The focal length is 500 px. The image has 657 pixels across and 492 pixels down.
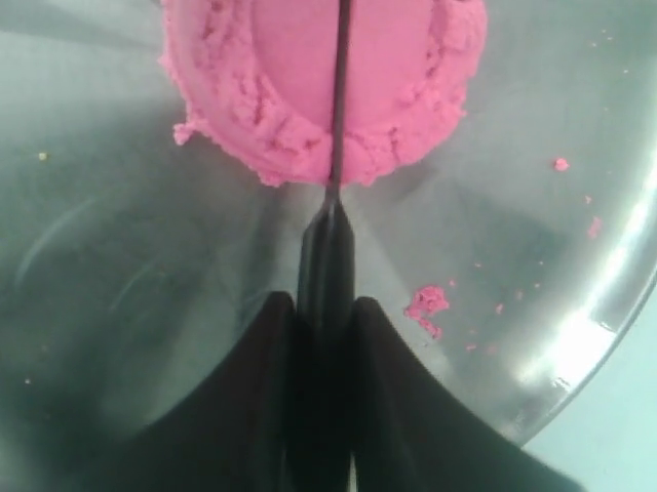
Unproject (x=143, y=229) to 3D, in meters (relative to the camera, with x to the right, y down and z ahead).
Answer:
(-0.047, 0.001, 0.129)

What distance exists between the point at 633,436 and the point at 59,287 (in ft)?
0.663

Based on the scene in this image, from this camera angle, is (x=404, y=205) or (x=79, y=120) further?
(x=404, y=205)

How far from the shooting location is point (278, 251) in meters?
0.139

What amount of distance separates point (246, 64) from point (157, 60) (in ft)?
0.120

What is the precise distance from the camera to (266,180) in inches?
5.12

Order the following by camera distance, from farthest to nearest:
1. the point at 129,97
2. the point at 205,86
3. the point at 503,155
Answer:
the point at 503,155, the point at 129,97, the point at 205,86

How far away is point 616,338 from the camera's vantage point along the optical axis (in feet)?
0.556

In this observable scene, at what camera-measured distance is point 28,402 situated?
12.7 cm

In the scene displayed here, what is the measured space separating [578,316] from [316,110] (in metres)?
0.120

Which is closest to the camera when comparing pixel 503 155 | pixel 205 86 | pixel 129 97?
pixel 205 86

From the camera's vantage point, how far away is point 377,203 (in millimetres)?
147

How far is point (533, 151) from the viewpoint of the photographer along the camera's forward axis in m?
0.158

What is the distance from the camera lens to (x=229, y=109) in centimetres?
10.1

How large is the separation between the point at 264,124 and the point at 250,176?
0.109ft

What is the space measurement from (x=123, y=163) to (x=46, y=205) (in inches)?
0.80

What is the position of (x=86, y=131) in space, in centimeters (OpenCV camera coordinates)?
(-5.8, -2.2, 12.2)

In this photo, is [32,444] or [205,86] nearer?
[205,86]

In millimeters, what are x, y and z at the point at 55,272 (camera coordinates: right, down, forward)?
(-66, 12, 125)

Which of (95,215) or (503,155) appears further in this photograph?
(503,155)

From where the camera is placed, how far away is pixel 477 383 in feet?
0.541

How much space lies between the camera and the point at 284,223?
0.139 m

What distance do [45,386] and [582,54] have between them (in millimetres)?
178
